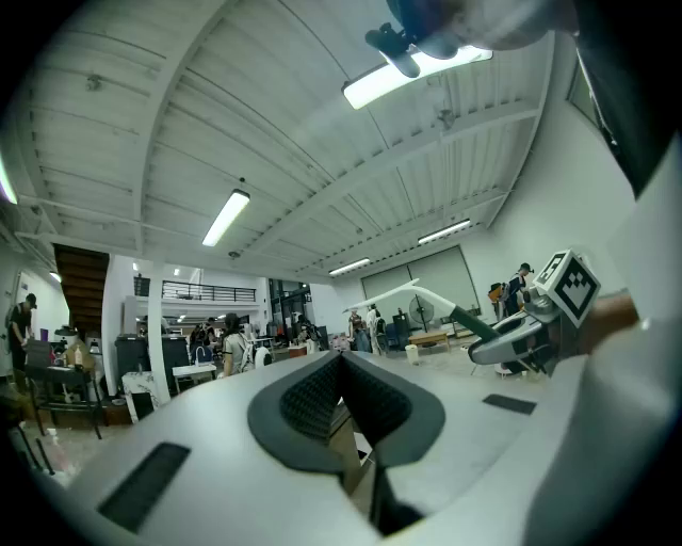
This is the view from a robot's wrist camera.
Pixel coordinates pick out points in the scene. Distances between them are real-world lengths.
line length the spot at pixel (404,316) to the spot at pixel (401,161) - 4.05m.
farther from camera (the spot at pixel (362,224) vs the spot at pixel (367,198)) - The spot at pixel (362,224).
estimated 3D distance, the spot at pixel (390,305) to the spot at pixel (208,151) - 5.45m.
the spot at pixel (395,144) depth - 1.45m.
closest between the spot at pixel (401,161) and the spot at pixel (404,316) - The spot at pixel (401,161).
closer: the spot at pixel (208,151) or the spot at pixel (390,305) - The spot at pixel (208,151).
